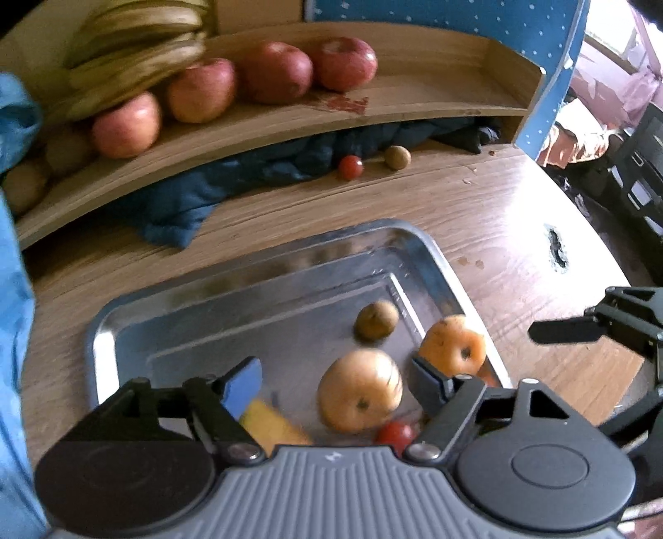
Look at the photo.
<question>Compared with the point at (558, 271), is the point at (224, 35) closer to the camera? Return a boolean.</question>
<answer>true</answer>
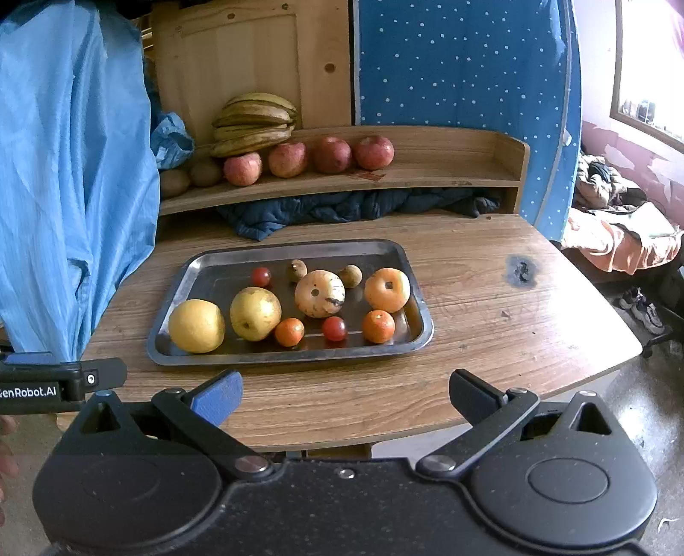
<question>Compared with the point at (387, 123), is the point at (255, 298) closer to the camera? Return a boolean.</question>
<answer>true</answer>
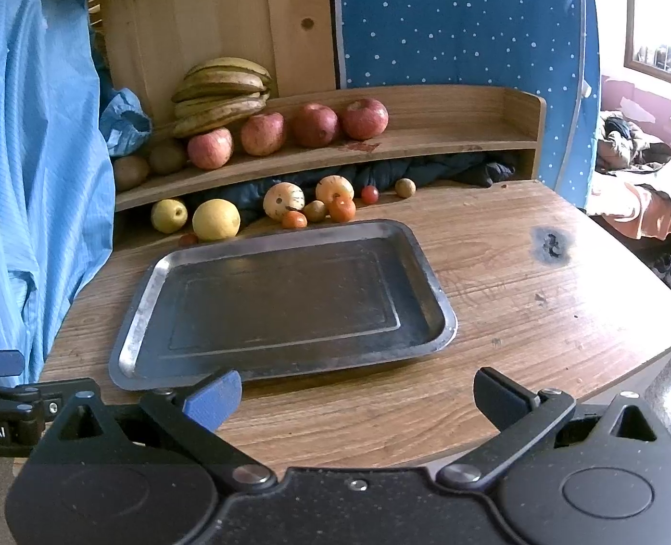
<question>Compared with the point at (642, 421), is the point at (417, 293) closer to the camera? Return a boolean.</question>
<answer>false</answer>
